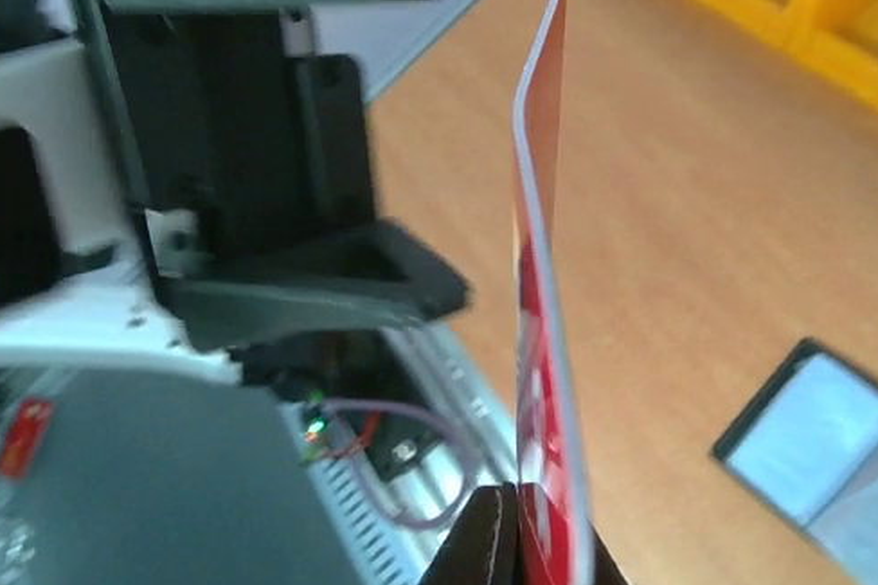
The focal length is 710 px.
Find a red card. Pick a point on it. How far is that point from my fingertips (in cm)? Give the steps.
Where the fingertips would meet: pixel (523, 519), depth ≈ 9.5 cm
Red card: pixel (33, 416), depth ≈ 78.6 cm
Forward = object depth - fingertip depth = 78.6 - 9.5 = 69.1 cm
Right of the fingertips ≈ -54.6 cm
Down from the fingertips ≈ 13.3 cm
Straight-line distance = sqrt(forward^2 + right^2 + down^2) = sqrt(69.1^2 + (-54.6)^2 + 13.3^2) = 89.1 cm
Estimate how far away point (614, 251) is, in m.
0.56
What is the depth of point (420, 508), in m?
0.56
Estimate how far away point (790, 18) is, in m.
0.51
